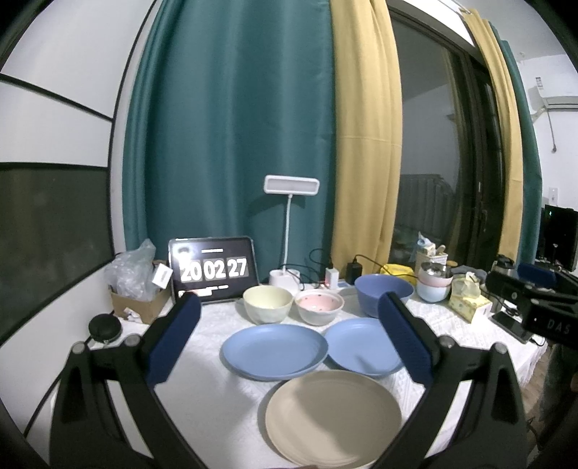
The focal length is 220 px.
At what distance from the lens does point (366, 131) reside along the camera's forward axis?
58.3cm

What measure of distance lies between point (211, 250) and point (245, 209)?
0.17m

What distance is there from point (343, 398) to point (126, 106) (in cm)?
84.6

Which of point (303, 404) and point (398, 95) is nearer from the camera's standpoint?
point (303, 404)

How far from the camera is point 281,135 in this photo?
0.61 metres

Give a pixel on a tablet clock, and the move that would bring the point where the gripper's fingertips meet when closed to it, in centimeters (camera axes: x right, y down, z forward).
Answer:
[213, 271], offset (-20.3, 7.0, 45.3)

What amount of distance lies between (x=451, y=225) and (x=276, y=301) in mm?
1441

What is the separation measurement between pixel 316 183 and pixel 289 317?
0.37 meters

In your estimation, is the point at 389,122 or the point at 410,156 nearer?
the point at 389,122

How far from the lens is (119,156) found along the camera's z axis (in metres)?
0.45

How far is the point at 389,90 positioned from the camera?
558mm

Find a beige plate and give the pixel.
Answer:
(333, 414)

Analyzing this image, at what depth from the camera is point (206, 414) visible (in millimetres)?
229

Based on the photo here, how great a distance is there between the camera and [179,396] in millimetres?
251

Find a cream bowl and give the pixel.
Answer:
(267, 303)

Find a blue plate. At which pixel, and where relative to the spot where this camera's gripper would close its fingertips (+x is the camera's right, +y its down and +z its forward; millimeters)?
(274,346), offset (-26, 198, 283)

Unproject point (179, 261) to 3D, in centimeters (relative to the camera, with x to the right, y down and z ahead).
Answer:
(-29.0, 7.6, 54.6)

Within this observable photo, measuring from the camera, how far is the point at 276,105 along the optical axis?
0.58 meters

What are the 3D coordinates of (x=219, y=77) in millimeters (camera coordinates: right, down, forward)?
(-210, -483, 538)

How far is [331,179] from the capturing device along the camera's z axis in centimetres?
69.1

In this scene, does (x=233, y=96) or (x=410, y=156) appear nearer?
(x=233, y=96)

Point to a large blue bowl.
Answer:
(382, 289)

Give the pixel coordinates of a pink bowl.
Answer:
(318, 306)
